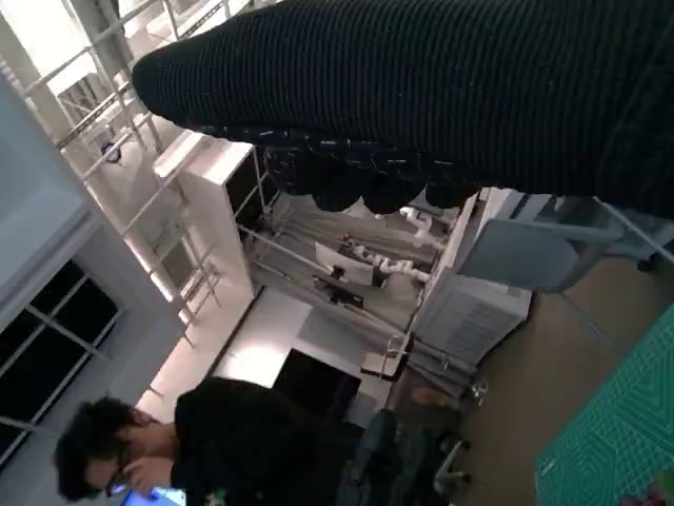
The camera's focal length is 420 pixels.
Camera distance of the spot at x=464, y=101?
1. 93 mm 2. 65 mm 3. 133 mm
2. 65 mm

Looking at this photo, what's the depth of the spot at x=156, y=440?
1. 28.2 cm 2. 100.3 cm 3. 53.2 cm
2. 100.3 cm

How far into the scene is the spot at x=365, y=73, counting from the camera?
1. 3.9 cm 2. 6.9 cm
2. 6.9 cm

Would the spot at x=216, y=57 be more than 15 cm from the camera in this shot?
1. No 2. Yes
1. No

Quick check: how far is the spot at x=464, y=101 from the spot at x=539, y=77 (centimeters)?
1.1 cm

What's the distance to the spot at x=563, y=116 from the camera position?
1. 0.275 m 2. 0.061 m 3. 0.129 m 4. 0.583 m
2. 0.061 m

